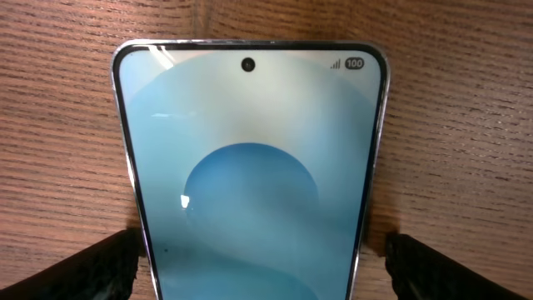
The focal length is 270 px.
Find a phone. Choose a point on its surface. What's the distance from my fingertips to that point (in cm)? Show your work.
Where the fingertips would meet: pixel (264, 246), depth ≈ 9.5 cm
Phone: pixel (252, 115), depth ≈ 7.3 cm
Ahead = object depth - fingertip depth = 7.3 - 9.5 = -2.2 cm
Right of the fingertips ≈ -0.3 cm
Down from the fingertips ≈ -4.3 cm
Straight-line distance = sqrt(ahead^2 + right^2 + down^2) = sqrt((-2.2)^2 + (-0.3)^2 + (-4.3)^2) = 4.8 cm
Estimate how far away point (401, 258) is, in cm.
9.0
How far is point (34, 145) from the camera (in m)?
0.084
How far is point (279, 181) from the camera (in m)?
0.081
